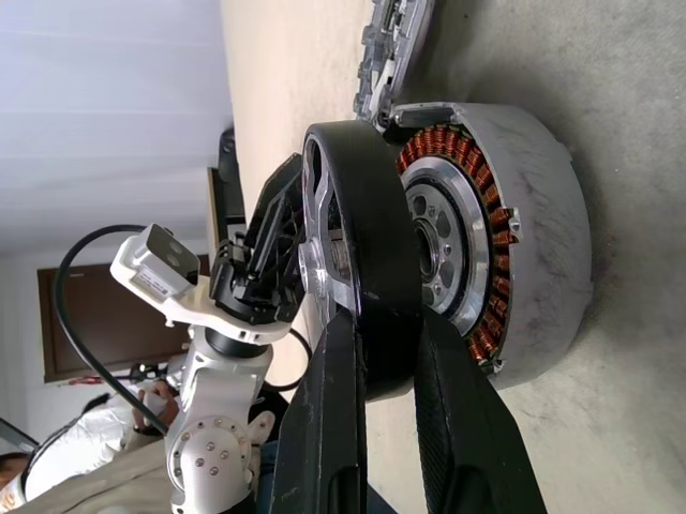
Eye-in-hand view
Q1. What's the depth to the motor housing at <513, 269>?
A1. 9.4 centimeters

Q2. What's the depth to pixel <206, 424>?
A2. 28.3 centimeters

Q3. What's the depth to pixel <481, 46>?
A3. 13.5 centimeters

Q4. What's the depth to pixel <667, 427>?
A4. 9.1 centimeters

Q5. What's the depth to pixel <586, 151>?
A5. 10.2 centimeters

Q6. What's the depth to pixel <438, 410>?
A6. 6.9 centimeters

